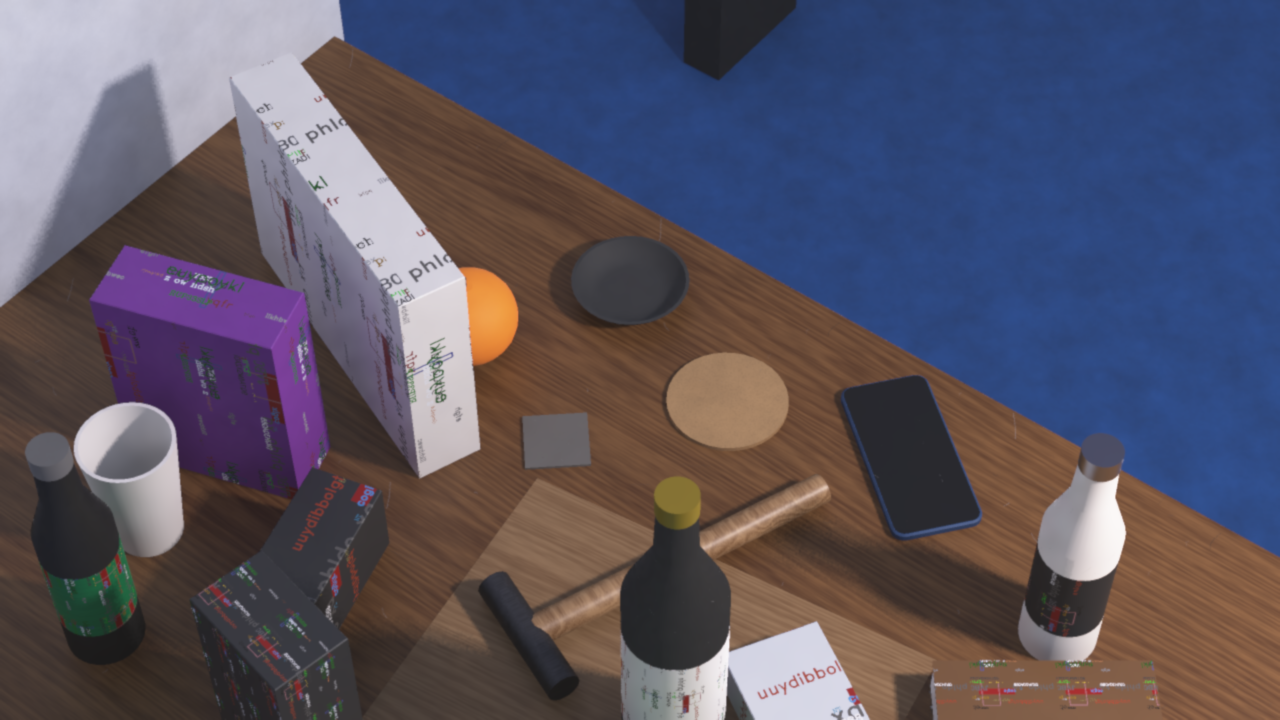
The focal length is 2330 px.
Q: Seen from the camera, which is farther off, pixel 529,269 or the bottle located at 675,618? Answer in a sentence.
A: As for pixel 529,269 and the bottle located at 675,618, the farther away is pixel 529,269.
Q: Seen from the camera, which is farther off, the coaster located at 727,401 or pixel 653,635? Answer in a sentence.
A: As for the coaster located at 727,401 and pixel 653,635, the farther away is the coaster located at 727,401.
Q: Tell me if the hammer located at 605,592 is nearer to the camera than 0.8m.
A: no
Q: If I'm looking through this camera, how far away is the cup located at 131,454? Answer in a sentence.
A: In this image, the depth of the cup located at 131,454 is roughly 1.83m.
Q: Under 0.72m from the camera, pixel 164,473?
A: no
